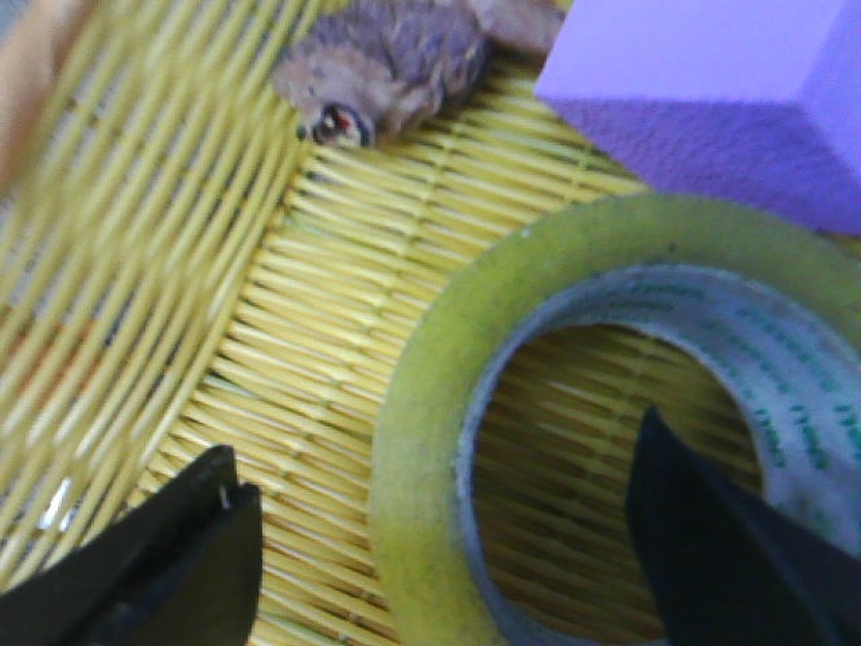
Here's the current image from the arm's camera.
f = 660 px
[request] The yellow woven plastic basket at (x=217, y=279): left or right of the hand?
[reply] The answer is left.
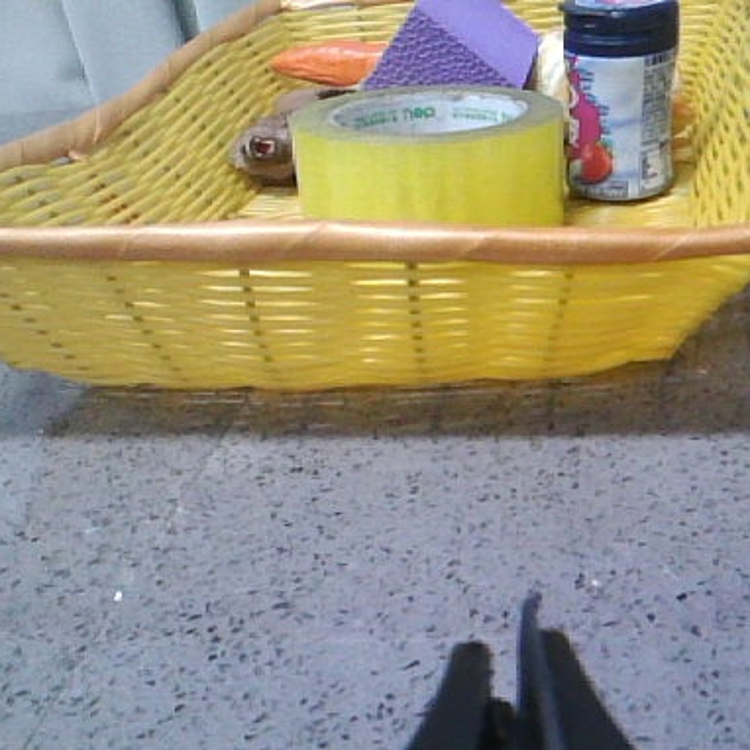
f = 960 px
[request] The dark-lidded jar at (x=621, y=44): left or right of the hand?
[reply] The answer is right.
